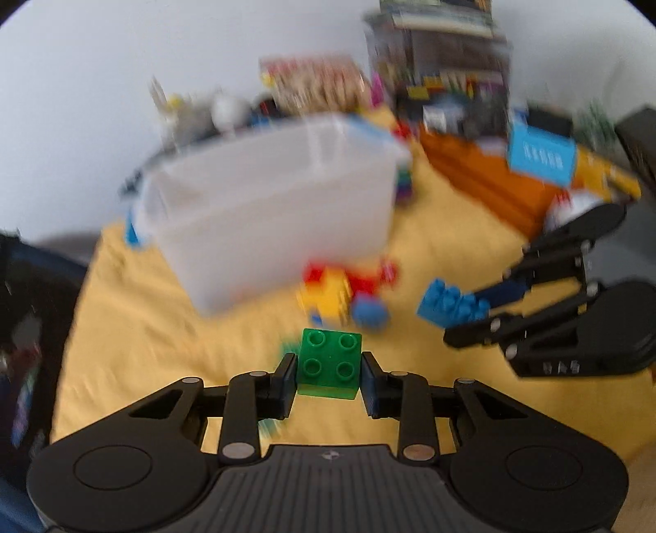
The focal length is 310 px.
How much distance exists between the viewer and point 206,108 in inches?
21.06

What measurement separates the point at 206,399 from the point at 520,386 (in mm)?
234

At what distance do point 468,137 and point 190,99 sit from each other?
54.0 cm

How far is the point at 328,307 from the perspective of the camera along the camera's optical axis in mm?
263

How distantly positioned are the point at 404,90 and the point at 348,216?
445mm

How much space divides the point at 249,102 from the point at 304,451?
717 mm

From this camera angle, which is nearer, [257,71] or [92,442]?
[92,442]

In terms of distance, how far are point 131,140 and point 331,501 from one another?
0.84 m

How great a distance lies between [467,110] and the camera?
40.3 centimetres

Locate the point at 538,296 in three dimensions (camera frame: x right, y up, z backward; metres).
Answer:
(0.226, -0.004, -0.272)

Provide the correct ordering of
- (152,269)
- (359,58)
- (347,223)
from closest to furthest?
(347,223) → (152,269) → (359,58)

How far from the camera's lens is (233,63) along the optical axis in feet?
1.80

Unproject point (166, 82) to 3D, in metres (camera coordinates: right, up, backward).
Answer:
(-0.382, 0.498, -0.523)

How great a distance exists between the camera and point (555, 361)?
0.11 m

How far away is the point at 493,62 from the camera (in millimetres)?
457

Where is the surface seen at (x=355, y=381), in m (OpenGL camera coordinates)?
(0.012, -0.038, -0.126)

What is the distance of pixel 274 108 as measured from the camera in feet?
1.82

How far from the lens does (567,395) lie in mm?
190

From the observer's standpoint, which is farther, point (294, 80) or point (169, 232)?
point (294, 80)

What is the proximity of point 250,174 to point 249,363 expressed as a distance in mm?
241

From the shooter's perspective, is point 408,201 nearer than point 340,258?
No

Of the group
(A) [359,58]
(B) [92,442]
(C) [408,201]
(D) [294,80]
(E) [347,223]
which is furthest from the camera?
(A) [359,58]

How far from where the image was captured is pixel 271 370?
248 millimetres
